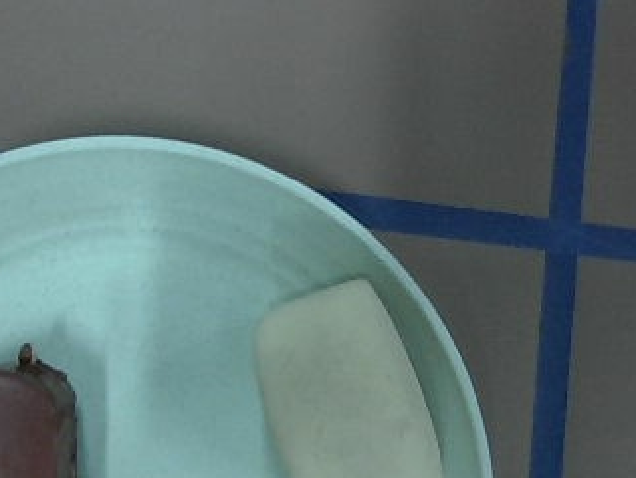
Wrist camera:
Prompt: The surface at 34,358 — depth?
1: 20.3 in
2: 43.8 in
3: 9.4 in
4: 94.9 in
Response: 3

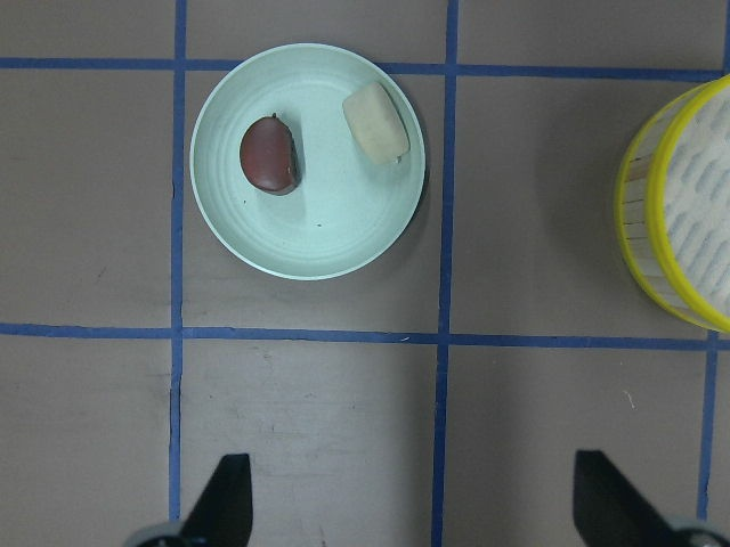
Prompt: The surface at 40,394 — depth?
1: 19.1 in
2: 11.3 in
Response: 1

